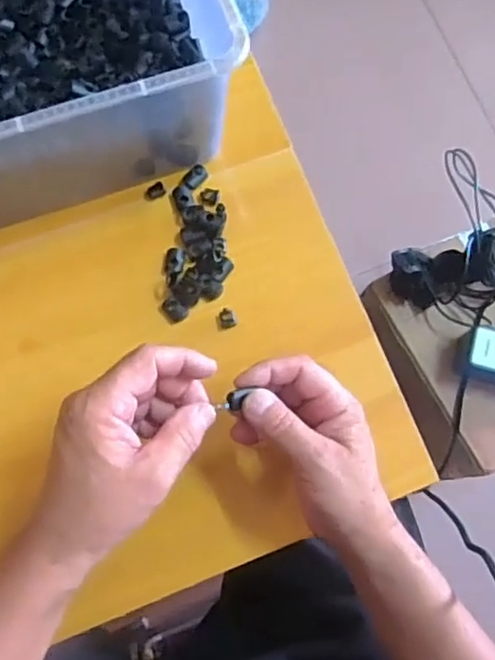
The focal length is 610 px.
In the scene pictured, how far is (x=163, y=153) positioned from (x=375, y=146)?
2.500ft

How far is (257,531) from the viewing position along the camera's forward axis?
1.478ft

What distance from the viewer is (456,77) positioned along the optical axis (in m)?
1.071

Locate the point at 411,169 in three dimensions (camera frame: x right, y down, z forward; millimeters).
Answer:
(312, -301, 1136)

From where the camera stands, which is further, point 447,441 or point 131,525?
point 447,441

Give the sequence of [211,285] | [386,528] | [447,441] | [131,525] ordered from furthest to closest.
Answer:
1. [447,441]
2. [211,285]
3. [386,528]
4. [131,525]

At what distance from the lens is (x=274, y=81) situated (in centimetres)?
121.4

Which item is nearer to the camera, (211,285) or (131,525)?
(131,525)

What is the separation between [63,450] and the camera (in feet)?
1.124

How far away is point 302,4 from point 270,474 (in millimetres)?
1027

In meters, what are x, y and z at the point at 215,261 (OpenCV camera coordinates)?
(-0.023, -0.055, 0.492)

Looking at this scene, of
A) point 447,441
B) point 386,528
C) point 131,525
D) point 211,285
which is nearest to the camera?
point 131,525

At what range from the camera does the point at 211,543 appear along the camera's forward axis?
1.492 ft

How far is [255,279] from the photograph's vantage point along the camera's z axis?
491 mm

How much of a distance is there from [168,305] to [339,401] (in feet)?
0.549

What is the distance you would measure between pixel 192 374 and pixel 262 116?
0.268m

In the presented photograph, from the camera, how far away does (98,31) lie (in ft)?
1.763

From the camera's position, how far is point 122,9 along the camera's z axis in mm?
530

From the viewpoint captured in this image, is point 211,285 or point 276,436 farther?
point 211,285

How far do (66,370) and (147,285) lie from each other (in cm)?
9.1

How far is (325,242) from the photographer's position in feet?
1.626

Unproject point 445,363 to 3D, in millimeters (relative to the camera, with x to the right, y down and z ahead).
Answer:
(245, 41, 739)

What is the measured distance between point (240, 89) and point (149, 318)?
21.5cm
